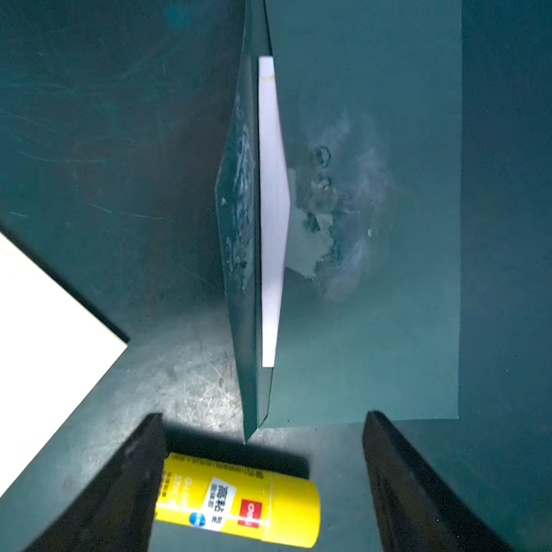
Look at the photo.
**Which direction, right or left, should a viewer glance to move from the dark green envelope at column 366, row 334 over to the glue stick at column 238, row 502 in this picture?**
left

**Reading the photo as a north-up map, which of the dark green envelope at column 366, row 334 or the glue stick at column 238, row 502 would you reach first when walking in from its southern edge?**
the glue stick

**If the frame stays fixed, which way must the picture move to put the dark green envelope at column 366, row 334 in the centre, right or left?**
left

